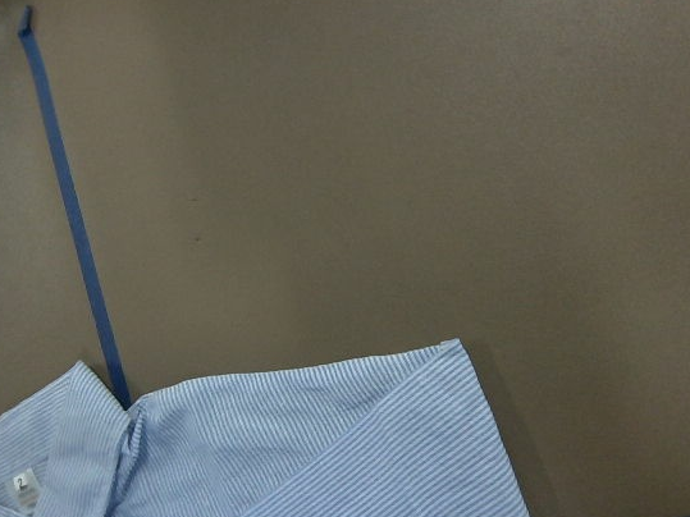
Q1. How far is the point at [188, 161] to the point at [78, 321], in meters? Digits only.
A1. 0.115

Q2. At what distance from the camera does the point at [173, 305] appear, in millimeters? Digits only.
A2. 319

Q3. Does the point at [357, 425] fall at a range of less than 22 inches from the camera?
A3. yes

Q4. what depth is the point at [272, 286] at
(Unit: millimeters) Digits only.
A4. 300

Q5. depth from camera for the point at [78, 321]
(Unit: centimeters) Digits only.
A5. 33.9

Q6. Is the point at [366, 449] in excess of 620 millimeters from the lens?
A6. no

